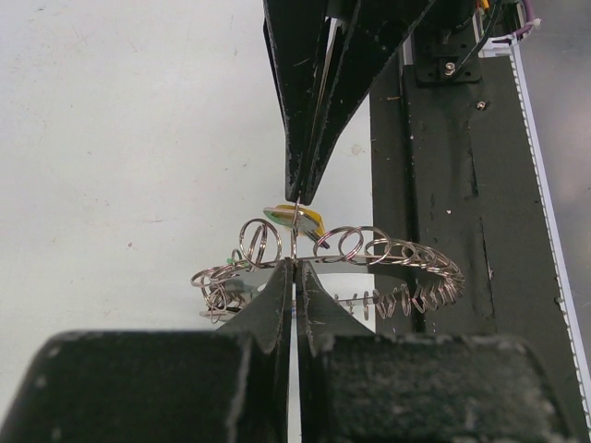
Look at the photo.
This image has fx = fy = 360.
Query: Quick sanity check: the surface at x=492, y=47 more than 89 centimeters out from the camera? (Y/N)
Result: N
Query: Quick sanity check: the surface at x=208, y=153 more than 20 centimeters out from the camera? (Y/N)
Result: Y
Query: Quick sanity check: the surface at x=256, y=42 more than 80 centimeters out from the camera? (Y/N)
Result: N
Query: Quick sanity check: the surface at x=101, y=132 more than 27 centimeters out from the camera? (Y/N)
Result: Y
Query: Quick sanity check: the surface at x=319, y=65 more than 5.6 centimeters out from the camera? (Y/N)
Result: Y
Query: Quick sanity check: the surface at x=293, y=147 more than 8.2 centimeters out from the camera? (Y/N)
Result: Y
